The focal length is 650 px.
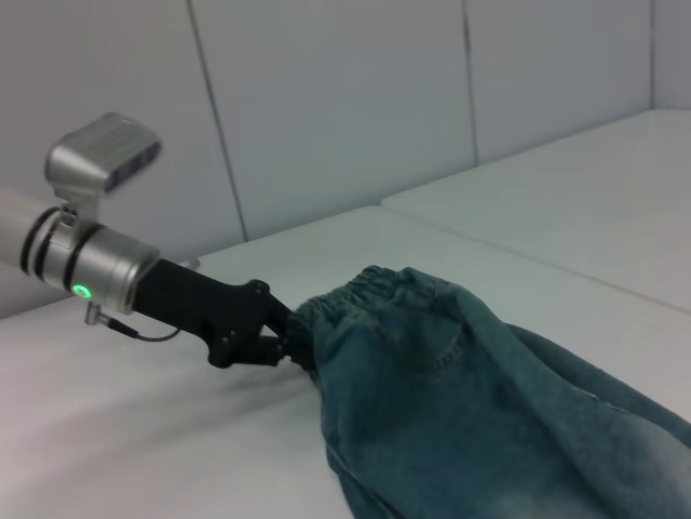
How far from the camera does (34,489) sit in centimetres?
45.2

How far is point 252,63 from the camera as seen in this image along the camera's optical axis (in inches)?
31.47

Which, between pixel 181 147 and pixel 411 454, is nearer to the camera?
pixel 411 454

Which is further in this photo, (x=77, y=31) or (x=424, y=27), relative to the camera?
(x=424, y=27)

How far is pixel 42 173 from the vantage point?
0.749m

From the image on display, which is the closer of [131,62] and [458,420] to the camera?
[458,420]

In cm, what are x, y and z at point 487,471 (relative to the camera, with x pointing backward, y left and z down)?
(-38.4, -7.9, 12.3)

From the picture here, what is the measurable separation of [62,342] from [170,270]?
0.275 metres

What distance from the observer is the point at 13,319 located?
0.761 meters

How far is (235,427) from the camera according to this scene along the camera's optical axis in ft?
1.556

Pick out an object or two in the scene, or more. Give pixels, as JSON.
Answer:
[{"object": "gathered band", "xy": [362, 290]}]

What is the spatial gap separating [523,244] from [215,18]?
1.430 feet

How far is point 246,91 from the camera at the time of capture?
80.8 cm

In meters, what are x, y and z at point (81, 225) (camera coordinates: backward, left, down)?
(-0.445, 0.183, -0.024)

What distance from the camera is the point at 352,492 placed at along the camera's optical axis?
15.24 inches

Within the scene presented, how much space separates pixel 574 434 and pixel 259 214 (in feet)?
1.871

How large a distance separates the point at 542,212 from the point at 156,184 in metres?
0.467

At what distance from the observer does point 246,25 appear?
782mm
